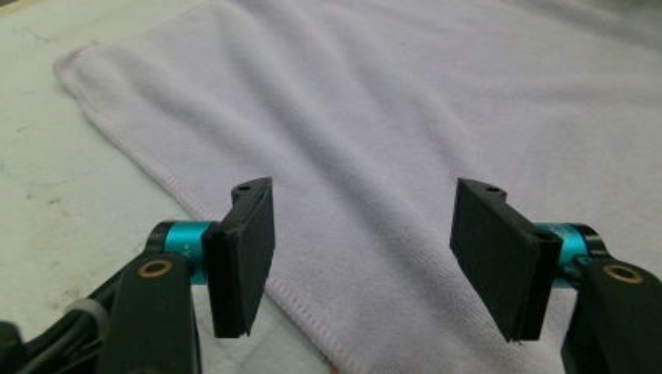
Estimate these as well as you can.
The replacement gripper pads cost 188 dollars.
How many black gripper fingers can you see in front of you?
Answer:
There are two black gripper fingers.
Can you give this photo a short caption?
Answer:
An open robot gripper hovers over a wrinkled, pale cloth on a light surface.
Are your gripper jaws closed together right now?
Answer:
No, they are apart.
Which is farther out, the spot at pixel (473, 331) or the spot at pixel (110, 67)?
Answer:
The spot at pixel (110, 67) is farther.
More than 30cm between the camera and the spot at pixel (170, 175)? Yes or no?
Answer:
no
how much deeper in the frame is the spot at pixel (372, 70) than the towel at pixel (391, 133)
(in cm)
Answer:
That's about 3.4cm.
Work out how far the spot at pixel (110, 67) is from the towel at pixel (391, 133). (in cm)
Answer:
Looks like 19.4cm.
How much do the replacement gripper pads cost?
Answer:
The replacement gripper pads cost 188 dollars.
